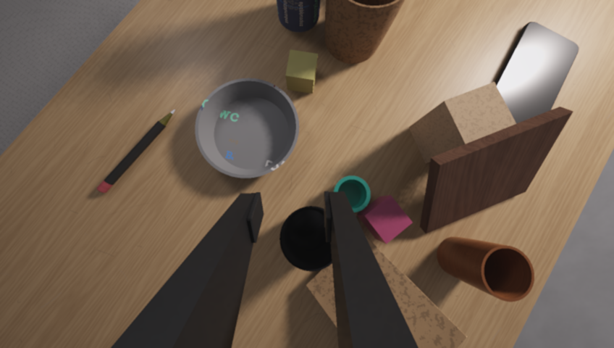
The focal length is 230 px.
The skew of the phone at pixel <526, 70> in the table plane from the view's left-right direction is 59°.
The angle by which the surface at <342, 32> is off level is 87°.
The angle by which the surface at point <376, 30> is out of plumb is 2°.
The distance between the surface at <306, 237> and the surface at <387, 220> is 8.9 centimetres.
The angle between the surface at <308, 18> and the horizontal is 90°.
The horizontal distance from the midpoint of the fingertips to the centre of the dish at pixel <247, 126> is 10.3 centimetres.
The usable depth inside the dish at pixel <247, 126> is 2.1 centimetres.
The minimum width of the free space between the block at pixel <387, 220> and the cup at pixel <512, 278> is 5.3 centimetres.
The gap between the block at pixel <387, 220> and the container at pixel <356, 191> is 0.4 centimetres.
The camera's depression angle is 82°.
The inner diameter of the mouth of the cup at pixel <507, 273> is 4.1 centimetres.
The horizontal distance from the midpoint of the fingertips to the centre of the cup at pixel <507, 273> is 19.0 centimetres.
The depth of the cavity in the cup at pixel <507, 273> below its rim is 6.5 centimetres.
